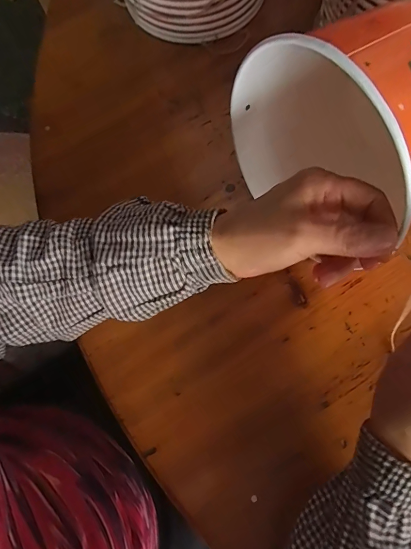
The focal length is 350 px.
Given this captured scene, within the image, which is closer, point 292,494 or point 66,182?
point 292,494

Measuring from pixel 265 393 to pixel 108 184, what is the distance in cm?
25.4

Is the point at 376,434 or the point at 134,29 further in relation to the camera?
the point at 134,29

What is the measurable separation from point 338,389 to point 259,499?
11.0 cm

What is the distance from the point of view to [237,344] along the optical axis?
30.3 cm

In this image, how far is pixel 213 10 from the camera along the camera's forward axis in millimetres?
388

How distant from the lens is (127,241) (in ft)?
0.821

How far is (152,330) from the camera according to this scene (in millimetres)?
313

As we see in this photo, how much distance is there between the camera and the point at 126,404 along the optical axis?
0.294 metres

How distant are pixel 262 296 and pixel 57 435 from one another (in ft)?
0.793

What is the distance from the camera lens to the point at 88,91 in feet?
1.373

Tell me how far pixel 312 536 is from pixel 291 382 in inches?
4.41

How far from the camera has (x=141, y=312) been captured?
10.70 inches

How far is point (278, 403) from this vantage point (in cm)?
28.2

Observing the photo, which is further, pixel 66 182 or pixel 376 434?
pixel 66 182

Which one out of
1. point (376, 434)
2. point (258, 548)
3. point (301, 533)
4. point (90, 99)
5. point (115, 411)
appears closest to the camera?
point (376, 434)

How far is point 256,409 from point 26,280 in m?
0.207

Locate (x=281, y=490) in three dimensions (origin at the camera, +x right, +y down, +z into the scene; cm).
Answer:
(6.1, 17.4, 25.8)

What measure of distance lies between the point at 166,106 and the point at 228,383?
29.7 centimetres

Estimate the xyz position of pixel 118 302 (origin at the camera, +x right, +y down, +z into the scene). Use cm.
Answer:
(-6.4, 2.3, 26.3)

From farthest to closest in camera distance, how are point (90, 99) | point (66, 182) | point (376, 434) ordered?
1. point (90, 99)
2. point (66, 182)
3. point (376, 434)

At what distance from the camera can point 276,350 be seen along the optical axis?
297 mm

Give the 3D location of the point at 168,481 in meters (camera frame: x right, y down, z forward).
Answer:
(-0.030, 0.170, 0.271)
